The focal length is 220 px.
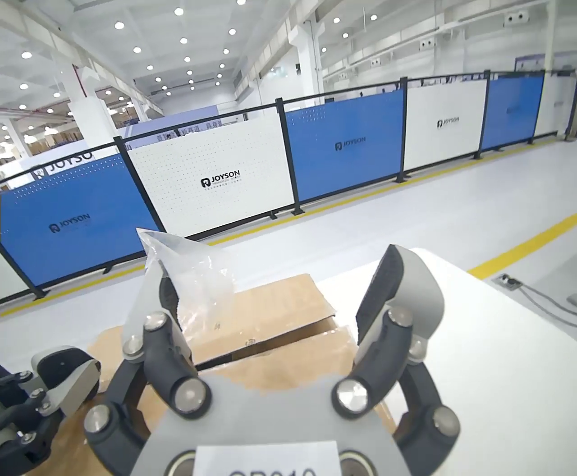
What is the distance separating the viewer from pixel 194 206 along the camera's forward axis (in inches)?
88.07

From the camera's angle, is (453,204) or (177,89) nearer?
(453,204)

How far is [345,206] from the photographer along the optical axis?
2.315m

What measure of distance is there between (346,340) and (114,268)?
2.837m

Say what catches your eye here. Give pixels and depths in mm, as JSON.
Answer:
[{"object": "box", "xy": [270, 315], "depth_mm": 247}]

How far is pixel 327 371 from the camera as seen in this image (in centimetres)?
18.8

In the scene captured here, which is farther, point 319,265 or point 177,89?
point 177,89

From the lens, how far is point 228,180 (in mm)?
2218

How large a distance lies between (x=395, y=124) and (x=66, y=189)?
3456 millimetres

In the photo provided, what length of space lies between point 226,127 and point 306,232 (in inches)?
49.20

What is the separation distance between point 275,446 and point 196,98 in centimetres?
831.5

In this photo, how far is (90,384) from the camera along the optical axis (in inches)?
7.07

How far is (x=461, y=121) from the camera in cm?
261.8

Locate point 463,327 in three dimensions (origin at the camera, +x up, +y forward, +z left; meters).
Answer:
(-0.135, 0.353, -0.314)

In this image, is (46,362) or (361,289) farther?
(361,289)

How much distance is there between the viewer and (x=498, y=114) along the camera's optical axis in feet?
8.827

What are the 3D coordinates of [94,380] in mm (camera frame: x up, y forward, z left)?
(-114, 185, 158)

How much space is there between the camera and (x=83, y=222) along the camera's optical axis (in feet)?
6.661
